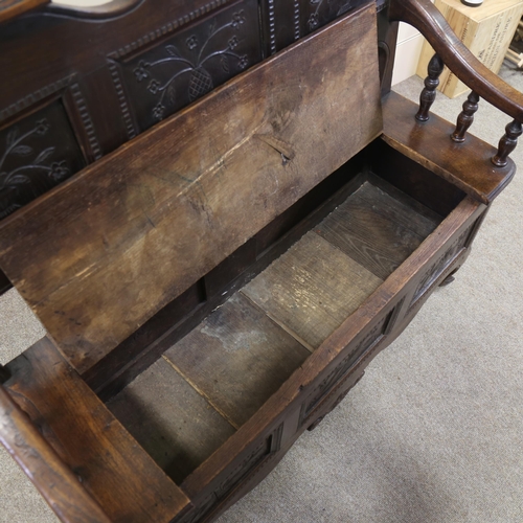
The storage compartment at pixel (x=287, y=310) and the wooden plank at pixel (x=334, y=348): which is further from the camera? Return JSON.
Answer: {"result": "storage compartment"}
